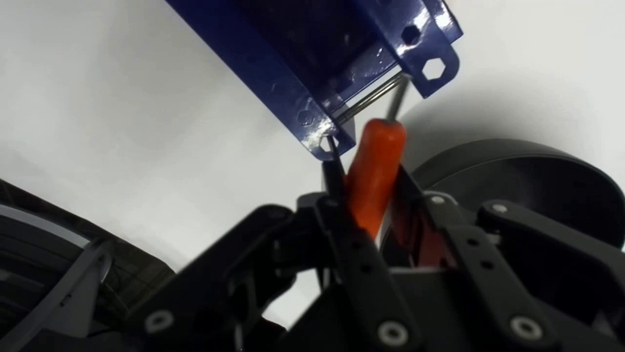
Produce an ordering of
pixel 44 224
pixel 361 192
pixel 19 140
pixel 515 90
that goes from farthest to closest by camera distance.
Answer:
pixel 44 224 → pixel 19 140 → pixel 515 90 → pixel 361 192

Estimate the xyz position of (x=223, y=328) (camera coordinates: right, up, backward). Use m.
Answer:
(-0.021, -0.036, -0.084)

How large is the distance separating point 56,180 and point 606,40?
519 mm

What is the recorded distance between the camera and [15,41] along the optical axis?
0.317 metres

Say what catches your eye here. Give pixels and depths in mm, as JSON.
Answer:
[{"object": "screwdriver", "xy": [375, 166], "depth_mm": 144}]

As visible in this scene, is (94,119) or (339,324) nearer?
(339,324)

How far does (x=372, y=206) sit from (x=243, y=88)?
20.7cm

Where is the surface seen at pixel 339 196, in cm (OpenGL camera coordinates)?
(1.0, -0.7, -13.6)

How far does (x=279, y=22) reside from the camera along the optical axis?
0.276 m

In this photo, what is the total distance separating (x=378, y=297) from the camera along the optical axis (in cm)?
7.3

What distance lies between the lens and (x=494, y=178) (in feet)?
0.990

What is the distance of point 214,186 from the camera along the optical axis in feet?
1.206

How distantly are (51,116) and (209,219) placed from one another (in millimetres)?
182

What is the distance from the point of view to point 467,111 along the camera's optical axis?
30.0 centimetres

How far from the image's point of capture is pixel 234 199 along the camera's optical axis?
0.372 m

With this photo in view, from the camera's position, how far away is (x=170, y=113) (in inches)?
13.18

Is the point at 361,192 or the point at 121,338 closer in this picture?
the point at 121,338

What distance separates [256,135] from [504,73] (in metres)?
0.215
